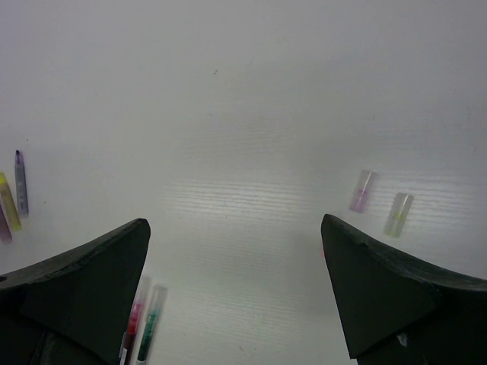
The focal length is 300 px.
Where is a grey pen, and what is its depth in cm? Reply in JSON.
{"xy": [23, 204], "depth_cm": 43.0}
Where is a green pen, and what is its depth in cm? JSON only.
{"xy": [160, 293], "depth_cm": 33.9}
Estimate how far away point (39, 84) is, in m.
0.454
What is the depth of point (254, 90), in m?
0.323
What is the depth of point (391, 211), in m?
0.263
